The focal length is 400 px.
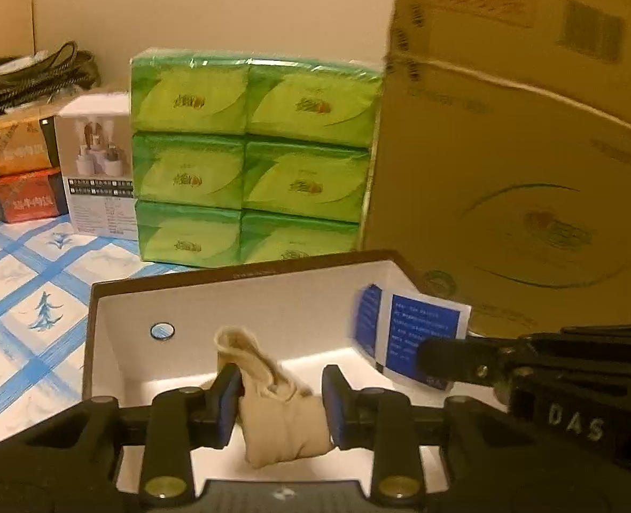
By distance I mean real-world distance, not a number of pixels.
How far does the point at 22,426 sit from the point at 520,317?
501 millimetres

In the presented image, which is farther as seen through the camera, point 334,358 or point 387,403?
point 334,358

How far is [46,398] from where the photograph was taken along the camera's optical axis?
0.930 ft

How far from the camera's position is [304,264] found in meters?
0.312

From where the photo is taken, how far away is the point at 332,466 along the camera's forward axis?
0.258 metres

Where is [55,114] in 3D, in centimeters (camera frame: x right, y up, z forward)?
(-32.8, 18.9, 40.9)

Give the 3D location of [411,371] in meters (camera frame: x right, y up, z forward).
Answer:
(0.047, -0.054, 0.182)

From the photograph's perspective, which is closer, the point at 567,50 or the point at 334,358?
the point at 567,50

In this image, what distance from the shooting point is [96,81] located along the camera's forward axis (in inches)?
44.21

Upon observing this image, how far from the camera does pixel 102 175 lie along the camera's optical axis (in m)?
0.452

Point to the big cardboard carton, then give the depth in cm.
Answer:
(550,150), 29.7 cm

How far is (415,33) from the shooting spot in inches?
11.92

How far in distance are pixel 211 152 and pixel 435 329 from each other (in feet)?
1.043

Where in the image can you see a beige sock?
[278,418]

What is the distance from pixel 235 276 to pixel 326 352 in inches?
5.36

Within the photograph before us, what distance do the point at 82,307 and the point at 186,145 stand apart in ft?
0.700

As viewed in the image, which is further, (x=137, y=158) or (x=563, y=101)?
(x=137, y=158)

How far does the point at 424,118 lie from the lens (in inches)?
13.39

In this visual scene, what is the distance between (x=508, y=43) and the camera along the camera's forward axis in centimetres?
27.0

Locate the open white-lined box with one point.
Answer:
(123, 343)
